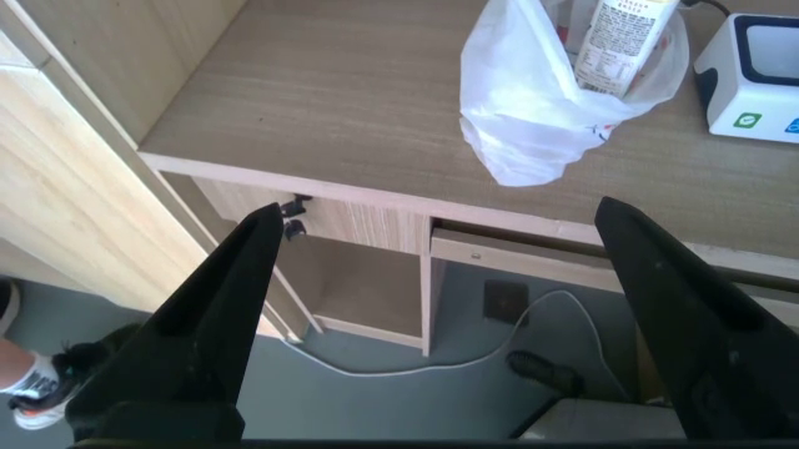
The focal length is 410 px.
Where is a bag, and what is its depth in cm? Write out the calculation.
Location: (533, 120)
Opposite edges: (461, 92), (674, 92)
Apparent size = 674 − 461 = 213 px
True size ≈ 17.5 cm
Depth = focal length × true size / apparent size = 410 × 17.5 / 213 = 33.7 cm
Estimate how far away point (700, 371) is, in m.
0.084
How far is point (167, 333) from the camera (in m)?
0.082
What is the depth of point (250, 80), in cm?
47.1
